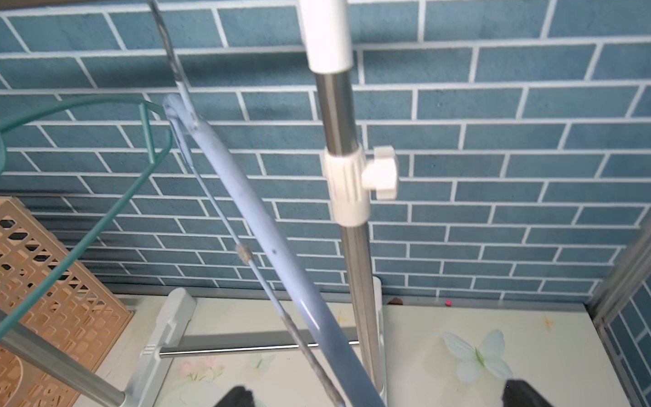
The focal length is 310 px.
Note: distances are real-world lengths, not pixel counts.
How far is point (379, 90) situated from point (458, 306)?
1.343 ft

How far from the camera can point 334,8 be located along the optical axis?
5.66 inches

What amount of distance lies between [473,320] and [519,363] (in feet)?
0.31

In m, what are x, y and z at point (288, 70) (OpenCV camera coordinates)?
(-0.039, -0.144, 0.382)

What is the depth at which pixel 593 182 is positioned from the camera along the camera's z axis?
0.38 m

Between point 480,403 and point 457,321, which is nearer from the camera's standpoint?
point 480,403

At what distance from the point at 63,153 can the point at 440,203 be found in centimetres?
57.8

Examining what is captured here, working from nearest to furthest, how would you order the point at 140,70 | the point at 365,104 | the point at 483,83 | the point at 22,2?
the point at 22,2 < the point at 483,83 < the point at 365,104 < the point at 140,70

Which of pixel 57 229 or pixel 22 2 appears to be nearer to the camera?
pixel 22 2

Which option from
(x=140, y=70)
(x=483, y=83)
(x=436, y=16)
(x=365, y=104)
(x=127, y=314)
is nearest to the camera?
(x=436, y=16)

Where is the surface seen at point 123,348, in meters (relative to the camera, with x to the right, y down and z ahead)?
(-0.359, 0.247, 0.606)

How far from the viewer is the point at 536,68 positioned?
31.3 cm

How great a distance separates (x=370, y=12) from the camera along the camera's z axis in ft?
1.07

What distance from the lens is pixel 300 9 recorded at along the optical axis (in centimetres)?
14.9

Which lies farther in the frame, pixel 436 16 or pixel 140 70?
pixel 140 70

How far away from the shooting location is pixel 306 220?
0.53 metres

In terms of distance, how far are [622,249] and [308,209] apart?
1.723ft

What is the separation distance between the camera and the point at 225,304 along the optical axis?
0.64 meters

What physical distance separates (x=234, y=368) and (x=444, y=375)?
35.6 cm

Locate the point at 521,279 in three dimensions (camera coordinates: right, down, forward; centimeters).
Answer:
(36.8, 13.2, 52.0)

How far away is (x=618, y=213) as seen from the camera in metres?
0.40

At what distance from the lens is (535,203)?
417 millimetres

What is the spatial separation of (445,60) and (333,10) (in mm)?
240
